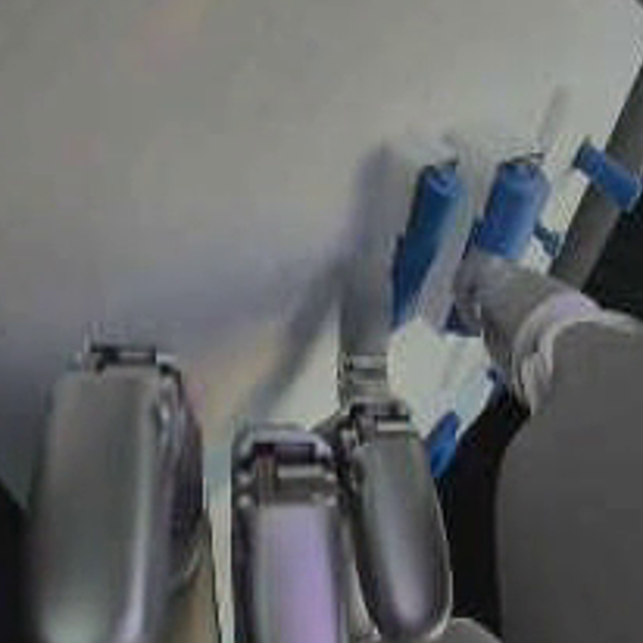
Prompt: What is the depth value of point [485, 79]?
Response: around 5.1 in

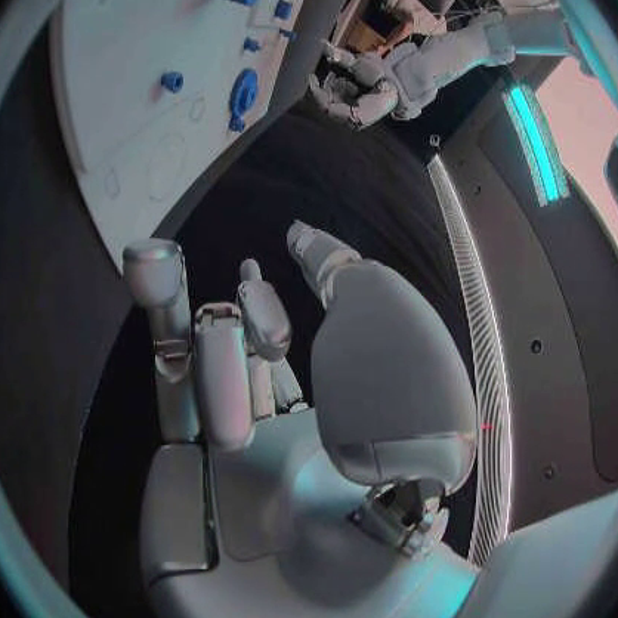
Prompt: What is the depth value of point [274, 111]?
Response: around 16.3 in

